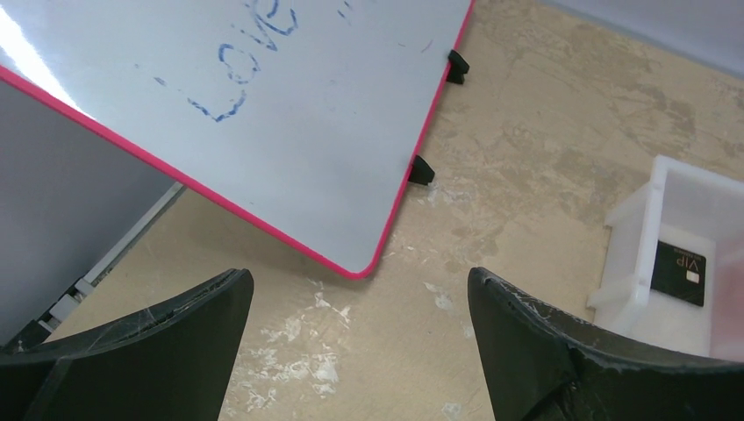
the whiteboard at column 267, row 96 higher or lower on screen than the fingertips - higher
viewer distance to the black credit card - 13.9 in
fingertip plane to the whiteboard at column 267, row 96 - 6.7 in
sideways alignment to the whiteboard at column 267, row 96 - 2.9 in to the left
